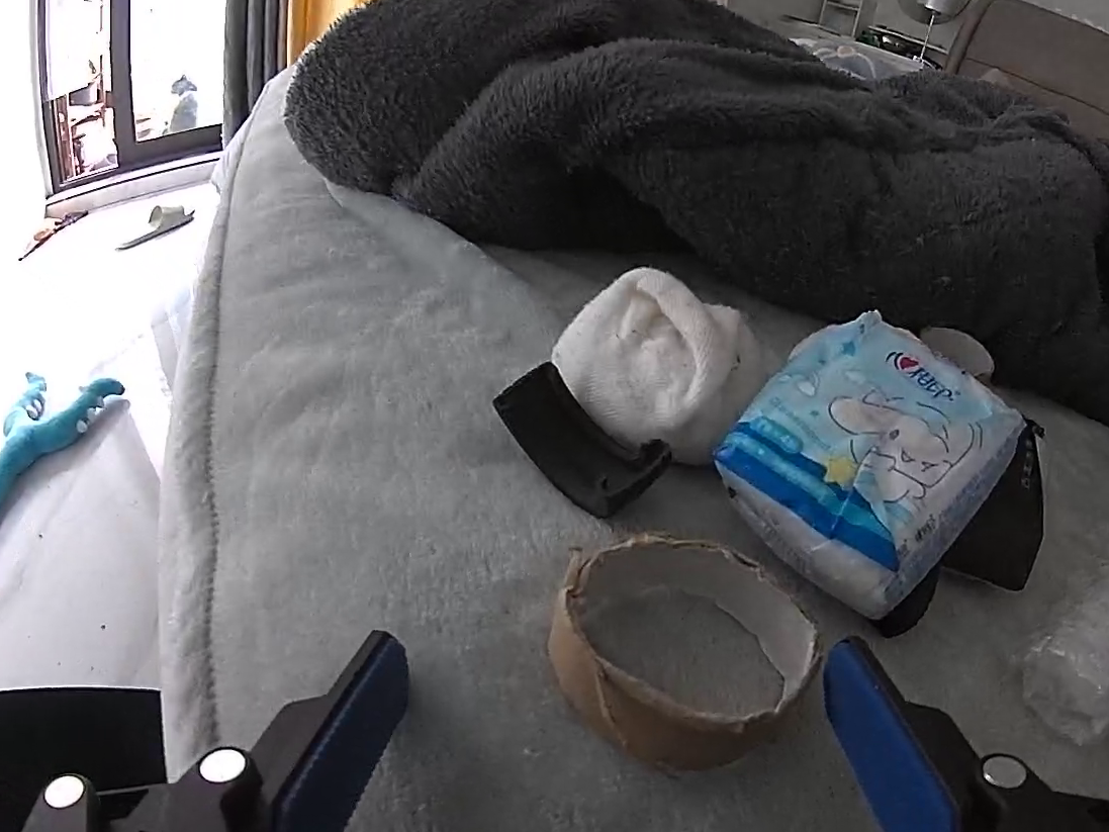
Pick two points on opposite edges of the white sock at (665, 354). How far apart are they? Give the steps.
True span ~ 4.6 cm
Edge pixels: (608, 434), (704, 302)
Span in pixels = sqrt((704 - 608)**2 + (434 - 302)**2) = 163 px
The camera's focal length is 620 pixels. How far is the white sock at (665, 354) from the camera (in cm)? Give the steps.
Depth = focal length * true span / span in pixels = 620 * 4.6 / 163 = 17.5 cm
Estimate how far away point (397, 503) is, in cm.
15.5
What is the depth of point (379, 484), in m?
0.160
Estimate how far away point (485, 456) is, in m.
0.173
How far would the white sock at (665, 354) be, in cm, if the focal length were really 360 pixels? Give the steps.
Depth = focal length * true span / span in pixels = 360 * 4.6 / 163 = 10.2 cm
